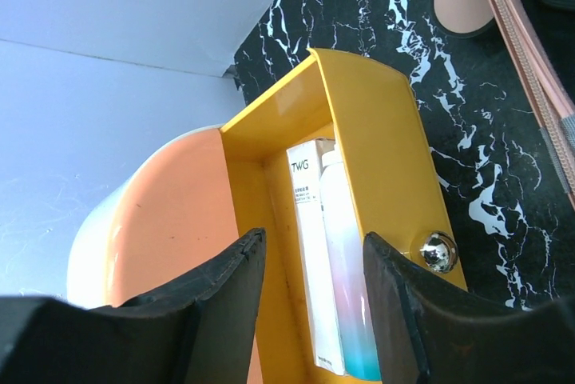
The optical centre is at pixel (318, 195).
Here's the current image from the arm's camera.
Prompt: What are the components, in cm, of the vector that starts at the fingertips and ends at the silver stud? Use camera axes x right, y down, z forward.
Response: 5.9, 0.8, 1.4

